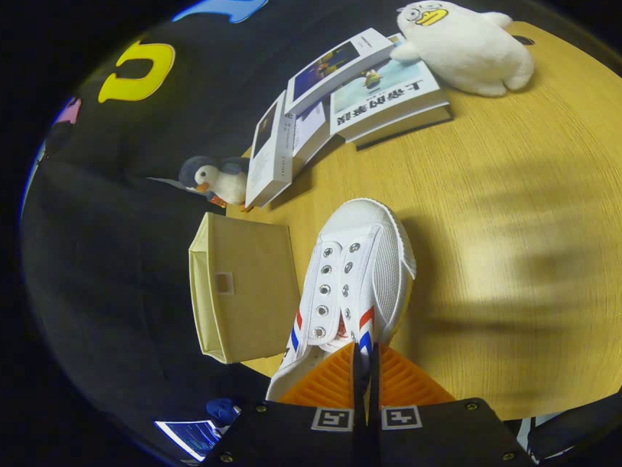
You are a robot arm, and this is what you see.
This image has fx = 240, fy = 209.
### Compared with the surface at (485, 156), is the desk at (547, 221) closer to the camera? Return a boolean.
True

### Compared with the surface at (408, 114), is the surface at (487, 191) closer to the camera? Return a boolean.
True

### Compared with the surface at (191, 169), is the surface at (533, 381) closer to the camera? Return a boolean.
True

